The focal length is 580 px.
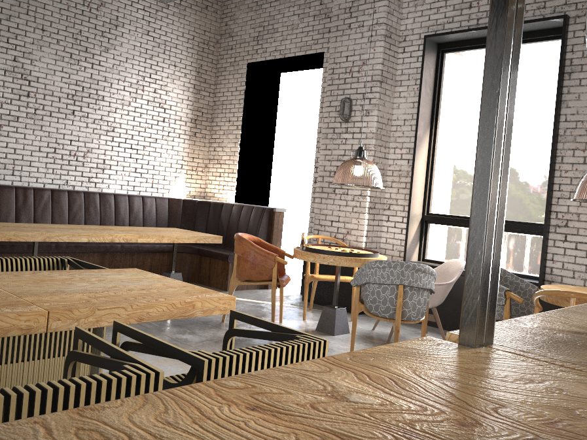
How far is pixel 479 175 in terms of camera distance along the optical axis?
1.17 metres

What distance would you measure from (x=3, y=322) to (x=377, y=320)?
4420 millimetres

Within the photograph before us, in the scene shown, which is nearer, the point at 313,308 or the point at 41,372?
the point at 41,372

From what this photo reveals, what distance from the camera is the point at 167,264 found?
26.4 ft

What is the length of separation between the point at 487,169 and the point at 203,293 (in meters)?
2.17

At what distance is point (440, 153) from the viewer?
696cm

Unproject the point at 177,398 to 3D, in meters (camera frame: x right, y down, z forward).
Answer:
(-0.15, 0.22, 0.73)

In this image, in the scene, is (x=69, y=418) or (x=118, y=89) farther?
(x=118, y=89)

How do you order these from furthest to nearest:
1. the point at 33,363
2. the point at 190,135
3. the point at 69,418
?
the point at 190,135 → the point at 33,363 → the point at 69,418

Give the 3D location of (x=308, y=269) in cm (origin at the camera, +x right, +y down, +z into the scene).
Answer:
(16, 53, 630)

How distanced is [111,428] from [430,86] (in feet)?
22.2

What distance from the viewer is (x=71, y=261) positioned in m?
4.14

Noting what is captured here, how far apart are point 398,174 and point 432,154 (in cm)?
48

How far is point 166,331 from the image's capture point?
5.27 m

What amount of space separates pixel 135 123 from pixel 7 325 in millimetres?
6694

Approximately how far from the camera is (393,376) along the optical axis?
0.92 m

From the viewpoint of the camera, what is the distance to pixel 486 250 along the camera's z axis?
1.16 m

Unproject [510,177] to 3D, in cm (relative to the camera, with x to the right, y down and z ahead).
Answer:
(237, -47, 637)

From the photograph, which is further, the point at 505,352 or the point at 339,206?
the point at 339,206

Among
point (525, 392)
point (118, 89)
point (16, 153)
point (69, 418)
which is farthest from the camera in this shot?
point (118, 89)

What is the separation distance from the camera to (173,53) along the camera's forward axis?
8.90m

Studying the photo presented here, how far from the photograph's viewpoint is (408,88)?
6.95 metres

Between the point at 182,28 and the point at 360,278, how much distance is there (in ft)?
19.7
